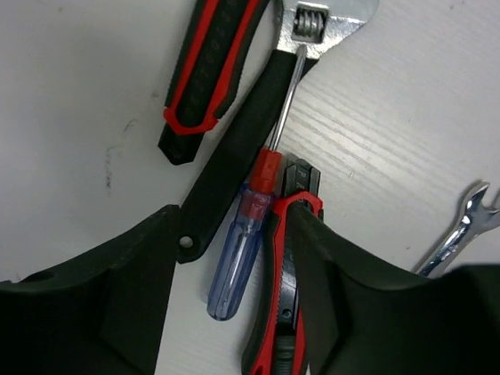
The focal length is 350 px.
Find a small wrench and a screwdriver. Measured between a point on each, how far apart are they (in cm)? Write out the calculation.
Small wrench: at (478, 219), depth ≈ 20.9 cm
Screwdriver: at (242, 243), depth ≈ 18.6 cm
Gap across the image ≈ 14.3 cm
Depth gap = 20.9 - 18.6 = 2.3 cm
Total distance = √(gap across the image² + depth gap²) = √(14.3² + 2.3²) = 14.5 cm
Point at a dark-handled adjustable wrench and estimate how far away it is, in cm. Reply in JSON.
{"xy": [323, 12], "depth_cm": 16.9}
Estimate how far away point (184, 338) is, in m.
0.213
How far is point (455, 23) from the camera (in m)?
0.186
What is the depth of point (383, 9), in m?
0.181
